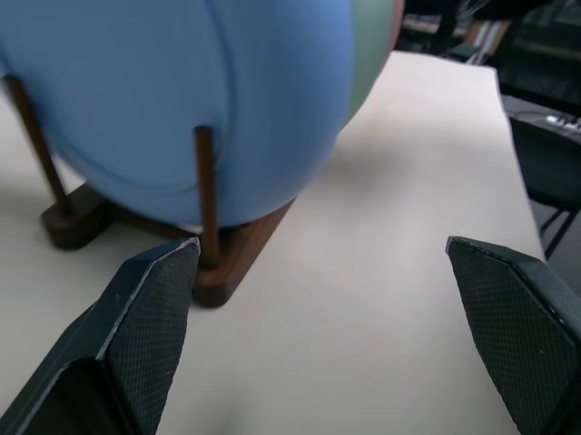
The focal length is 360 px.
What's the distance to pixel (24, 33) from the camera position?

About 142 mm from the camera.

What's the distance to pixel (259, 190) from the camera position?

About 157 mm from the camera.

What's the distance to pixel (222, 308) from the camera position?

About 188 mm from the camera.

What's the distance to pixel (173, 72) from the camera position?

About 127 mm from the camera.

